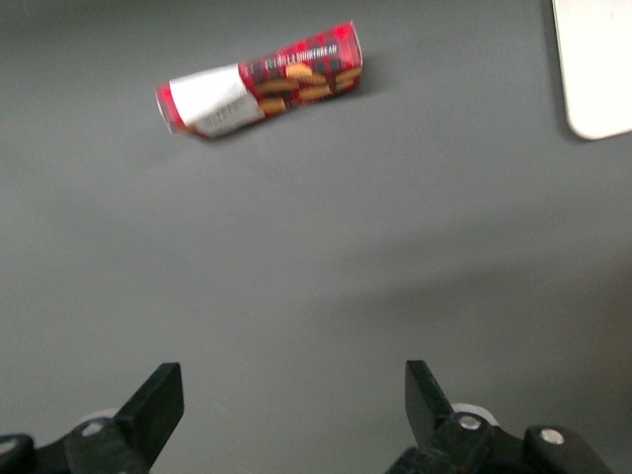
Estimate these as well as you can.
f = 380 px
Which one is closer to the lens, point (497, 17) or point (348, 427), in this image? point (497, 17)
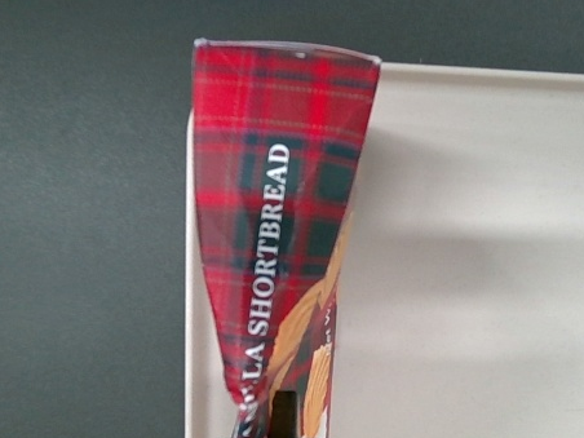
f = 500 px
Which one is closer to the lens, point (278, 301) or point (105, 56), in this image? point (278, 301)
